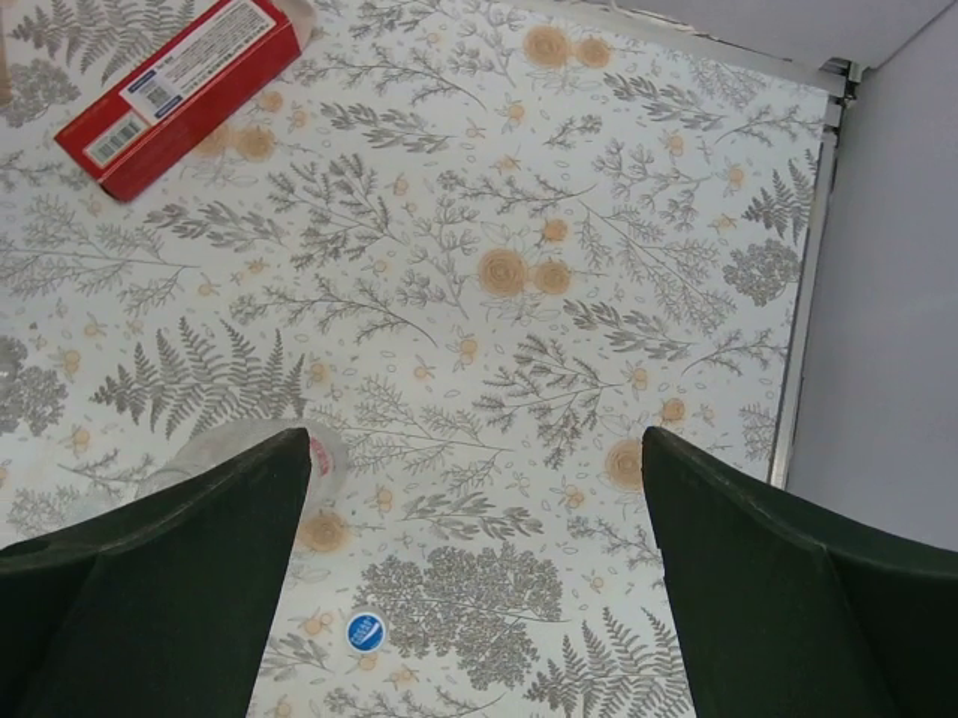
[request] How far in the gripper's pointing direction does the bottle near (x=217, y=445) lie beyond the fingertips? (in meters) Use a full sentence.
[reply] In the pointing direction, the distance still to close between the jaws and the bottle near (x=217, y=445) is 0.153m.
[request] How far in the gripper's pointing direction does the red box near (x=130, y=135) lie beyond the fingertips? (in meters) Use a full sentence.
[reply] In the pointing direction, the distance still to close between the jaws and the red box near (x=130, y=135) is 0.312m.
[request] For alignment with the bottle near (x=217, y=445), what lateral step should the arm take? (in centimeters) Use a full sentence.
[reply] Seen from the wrist camera, the bottle near (x=217, y=445) is offset from the fingertips by 19.4cm to the left.
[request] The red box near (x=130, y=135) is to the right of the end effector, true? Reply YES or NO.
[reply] NO.
